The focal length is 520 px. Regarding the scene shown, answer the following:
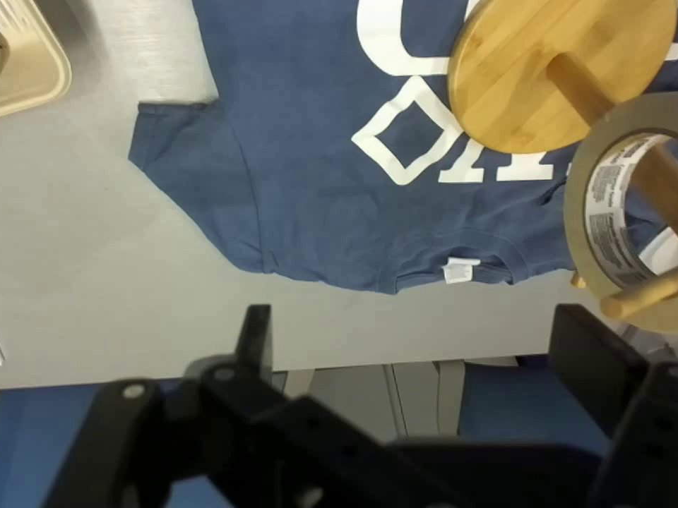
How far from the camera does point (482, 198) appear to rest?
1.648ft

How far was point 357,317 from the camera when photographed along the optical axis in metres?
0.631

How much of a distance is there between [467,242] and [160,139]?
31.5 cm

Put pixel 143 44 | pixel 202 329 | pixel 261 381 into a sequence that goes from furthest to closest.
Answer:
pixel 202 329 > pixel 143 44 > pixel 261 381

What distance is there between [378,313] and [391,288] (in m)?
0.060

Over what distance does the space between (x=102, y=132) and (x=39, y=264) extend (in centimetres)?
18.6

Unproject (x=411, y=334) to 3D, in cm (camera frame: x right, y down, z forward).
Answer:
(9.2, 10.2, 66.6)

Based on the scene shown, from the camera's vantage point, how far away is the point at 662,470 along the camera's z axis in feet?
0.270

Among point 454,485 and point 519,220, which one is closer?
point 454,485

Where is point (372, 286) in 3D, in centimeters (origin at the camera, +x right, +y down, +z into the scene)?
(3.7, 3.6, 57.8)

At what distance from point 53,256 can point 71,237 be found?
3.5 centimetres

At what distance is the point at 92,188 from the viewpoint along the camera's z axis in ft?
1.488

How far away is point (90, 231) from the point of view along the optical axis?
1.603 feet

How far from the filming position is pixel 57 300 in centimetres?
55.5

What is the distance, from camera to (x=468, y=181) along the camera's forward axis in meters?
0.485

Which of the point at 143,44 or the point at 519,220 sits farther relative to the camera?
the point at 519,220

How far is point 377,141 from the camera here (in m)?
0.445

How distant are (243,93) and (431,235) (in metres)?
0.238

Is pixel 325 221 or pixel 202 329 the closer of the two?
pixel 325 221

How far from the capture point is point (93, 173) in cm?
44.1

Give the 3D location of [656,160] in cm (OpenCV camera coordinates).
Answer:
(17.5, -5.2, 29.8)

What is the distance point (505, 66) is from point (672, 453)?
0.358 metres

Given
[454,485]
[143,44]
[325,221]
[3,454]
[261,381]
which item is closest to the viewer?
[454,485]
